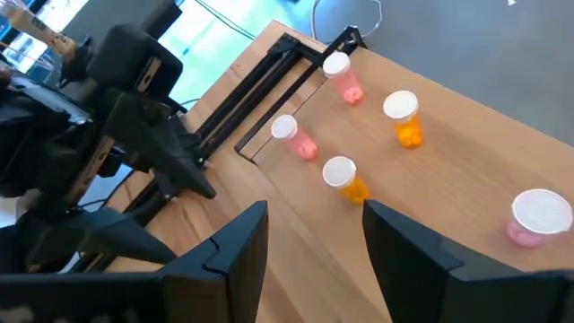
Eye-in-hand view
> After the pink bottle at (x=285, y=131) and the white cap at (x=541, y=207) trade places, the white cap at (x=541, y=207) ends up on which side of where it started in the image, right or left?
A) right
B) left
B
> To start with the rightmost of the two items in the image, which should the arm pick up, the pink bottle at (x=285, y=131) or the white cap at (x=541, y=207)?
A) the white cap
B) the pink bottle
A
